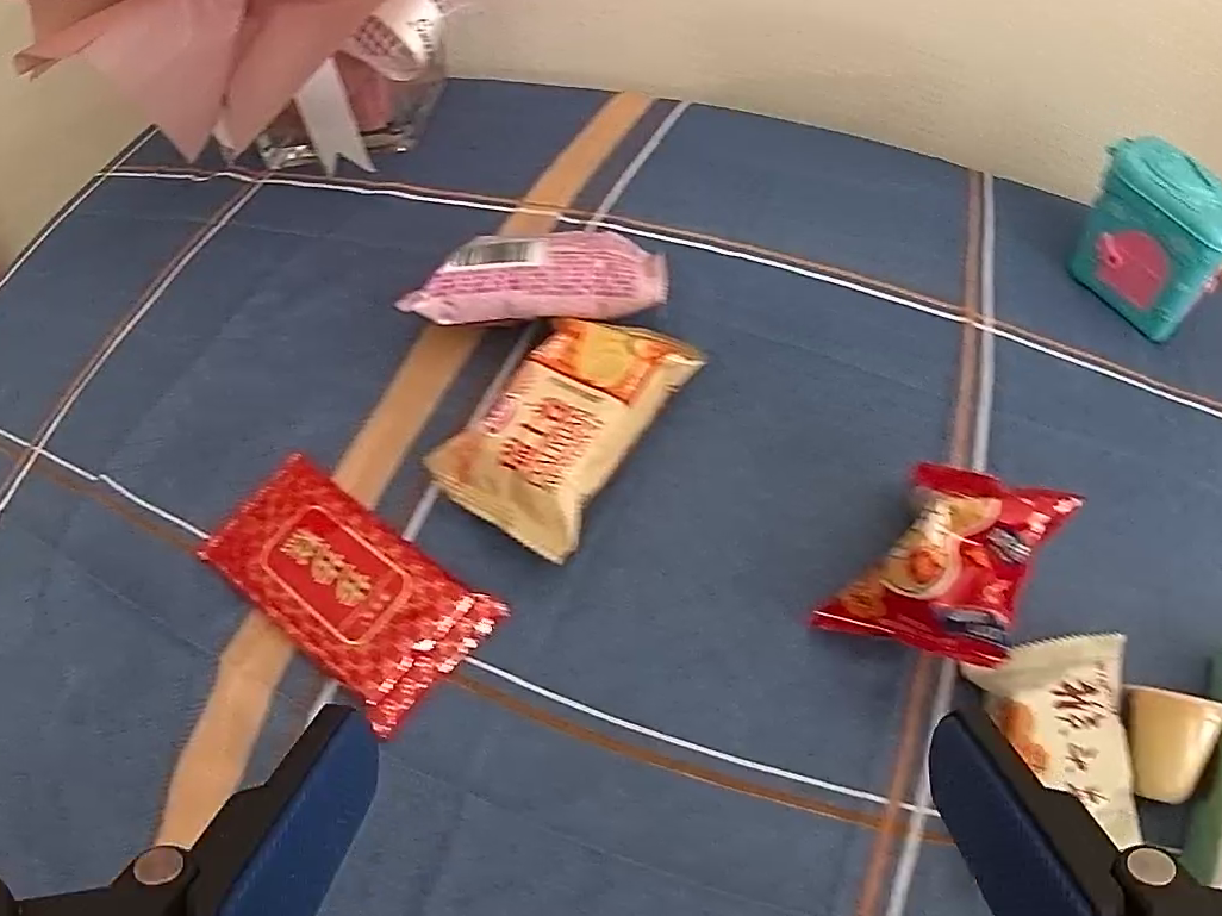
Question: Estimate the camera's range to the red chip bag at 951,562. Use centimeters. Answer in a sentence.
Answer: The red chip bag at 951,562 appears at a camera distance of 20.9 cm.

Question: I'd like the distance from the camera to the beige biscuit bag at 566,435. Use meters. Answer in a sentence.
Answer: The beige biscuit bag at 566,435 lies at roughly 0.243 m from the camera.

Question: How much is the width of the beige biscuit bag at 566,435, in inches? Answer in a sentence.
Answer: The true width of the beige biscuit bag at 566,435 is 2.0 in.

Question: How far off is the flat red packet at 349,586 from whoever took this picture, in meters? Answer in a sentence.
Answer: Looking through the camera, the flat red packet at 349,586 is about 0.239 m away.

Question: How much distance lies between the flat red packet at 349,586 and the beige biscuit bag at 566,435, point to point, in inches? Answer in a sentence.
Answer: Going straight from the flat red packet at 349,586 to the beige biscuit bag at 566,435 covers 3.6 in.

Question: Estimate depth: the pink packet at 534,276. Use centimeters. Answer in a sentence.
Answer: Seen from the camera, the pink packet at 534,276 lies at a depth of 27.2 cm.

